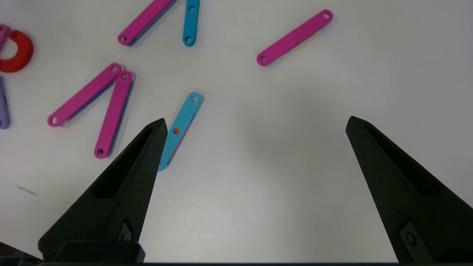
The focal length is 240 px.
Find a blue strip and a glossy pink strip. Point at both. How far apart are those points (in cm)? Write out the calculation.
Blue strip: pixel (189, 35), depth ~ 35.0 cm
Glossy pink strip: pixel (114, 113), depth ~ 33.5 cm
Difference across the image ~ 15.5 cm
Depth difference = 35.0 - 33.5 = 1.5 cm
Total distance = sqrt(difference across the image**2 + depth difference**2) = sqrt(15.5**2 + 1.5**2) = 15.6 cm
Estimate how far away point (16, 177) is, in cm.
34.1
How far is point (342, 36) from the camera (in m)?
0.349
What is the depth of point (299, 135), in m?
0.330
